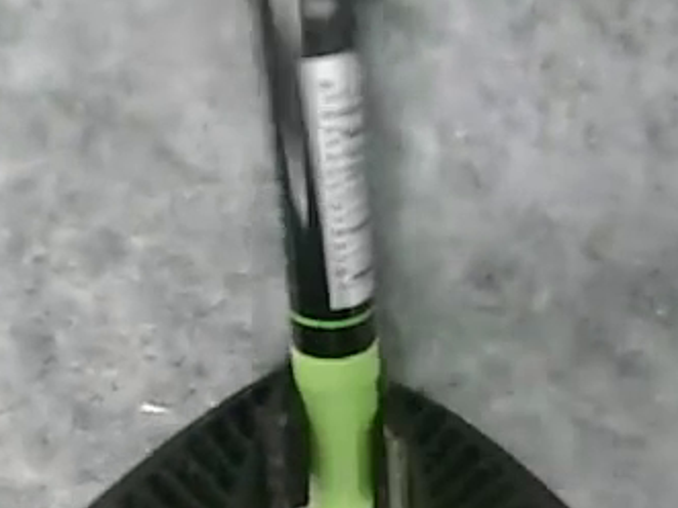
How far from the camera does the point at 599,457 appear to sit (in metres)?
0.124

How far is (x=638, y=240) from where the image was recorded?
0.370 feet

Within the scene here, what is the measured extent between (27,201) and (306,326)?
0.125 ft

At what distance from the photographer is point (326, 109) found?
0.105 m

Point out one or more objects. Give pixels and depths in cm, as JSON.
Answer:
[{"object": "green-tipped pen", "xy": [334, 179], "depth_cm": 10.8}]

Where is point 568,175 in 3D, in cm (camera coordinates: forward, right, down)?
(11.1, 2.8, -1.0)

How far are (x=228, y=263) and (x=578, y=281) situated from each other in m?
0.045

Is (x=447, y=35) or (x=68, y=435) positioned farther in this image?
(x=68, y=435)

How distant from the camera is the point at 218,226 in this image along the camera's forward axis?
0.118 metres

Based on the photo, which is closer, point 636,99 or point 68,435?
point 636,99

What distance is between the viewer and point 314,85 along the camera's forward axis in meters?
0.104

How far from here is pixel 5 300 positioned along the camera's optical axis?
4.88 inches

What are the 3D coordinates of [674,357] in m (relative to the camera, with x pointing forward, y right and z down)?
(0.117, 0.044, 0.013)

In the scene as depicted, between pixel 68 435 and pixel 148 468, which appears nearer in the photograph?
pixel 148 468

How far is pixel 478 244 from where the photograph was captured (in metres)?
0.115

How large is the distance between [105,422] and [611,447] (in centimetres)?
6.9

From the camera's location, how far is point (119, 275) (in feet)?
0.397
